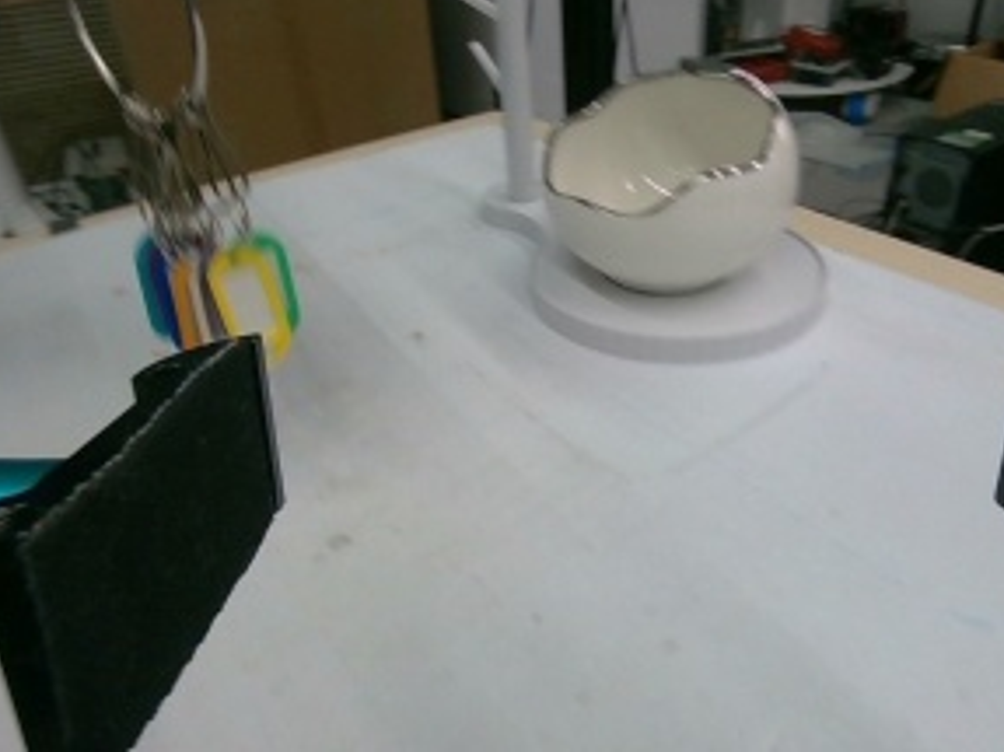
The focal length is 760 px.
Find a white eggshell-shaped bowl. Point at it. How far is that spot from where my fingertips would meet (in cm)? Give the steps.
Where the fingertips would meet: at (615, 375), depth ≈ 11.2 cm
White eggshell-shaped bowl: at (673, 162), depth ≈ 44.7 cm
Ahead = object depth - fingertip depth = 44.7 - 11.2 = 33.5 cm
Right of the fingertips ≈ 6.0 cm
Down from the fingertips ≈ -10.5 cm
Distance = sqrt(ahead^2 + right^2 + down^2) = sqrt(33.5^2 + 6.0^2 + (-10.5)^2) = 35.6 cm
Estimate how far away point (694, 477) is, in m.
0.305
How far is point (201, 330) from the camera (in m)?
0.263
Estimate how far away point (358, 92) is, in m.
2.155
